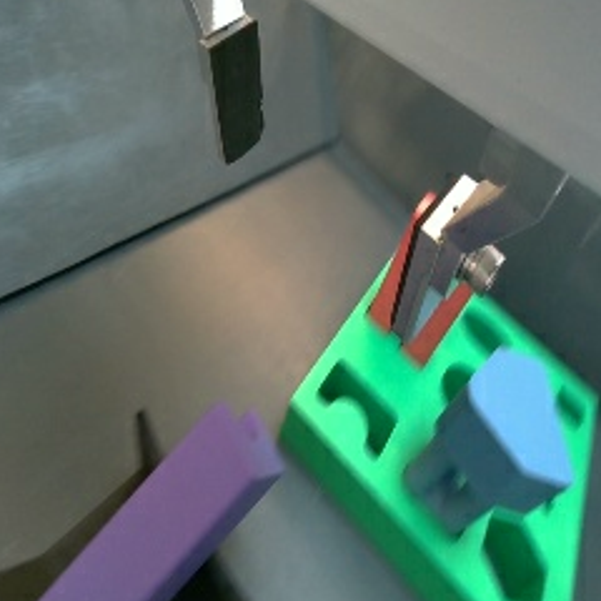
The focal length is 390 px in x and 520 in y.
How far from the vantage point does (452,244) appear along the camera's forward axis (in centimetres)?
10.1

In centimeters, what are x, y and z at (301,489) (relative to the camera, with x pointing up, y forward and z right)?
(-11.9, 32.9, 0.1)

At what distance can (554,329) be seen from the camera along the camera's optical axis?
46.4 cm

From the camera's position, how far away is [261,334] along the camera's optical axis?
1.290 ft

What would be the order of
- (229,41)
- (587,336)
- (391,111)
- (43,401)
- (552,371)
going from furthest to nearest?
1. (391,111)
2. (587,336)
3. (552,371)
4. (43,401)
5. (229,41)

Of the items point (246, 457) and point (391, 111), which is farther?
point (391, 111)

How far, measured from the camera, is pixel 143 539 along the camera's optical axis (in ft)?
0.61

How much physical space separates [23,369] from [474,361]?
0.40m

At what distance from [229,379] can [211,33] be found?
259 millimetres

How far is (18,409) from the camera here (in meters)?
0.30

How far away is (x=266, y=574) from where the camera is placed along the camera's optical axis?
292mm

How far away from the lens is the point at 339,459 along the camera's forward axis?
0.991 ft

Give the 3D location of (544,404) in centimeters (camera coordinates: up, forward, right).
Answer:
(-4.7, 23.6, 14.8)

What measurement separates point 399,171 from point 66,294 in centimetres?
42.3

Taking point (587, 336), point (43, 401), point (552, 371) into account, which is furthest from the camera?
point (587, 336)

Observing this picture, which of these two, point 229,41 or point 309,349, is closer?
point 229,41

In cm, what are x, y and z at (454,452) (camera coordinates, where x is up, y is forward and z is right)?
(-7.1, 24.5, 9.7)

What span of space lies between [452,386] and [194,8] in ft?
1.14

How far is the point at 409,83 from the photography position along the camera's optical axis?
51.3 cm

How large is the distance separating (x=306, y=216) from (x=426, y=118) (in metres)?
0.19

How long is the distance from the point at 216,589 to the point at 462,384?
0.877ft

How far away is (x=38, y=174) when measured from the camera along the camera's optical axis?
0.35m

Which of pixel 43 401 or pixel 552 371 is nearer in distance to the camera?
pixel 43 401
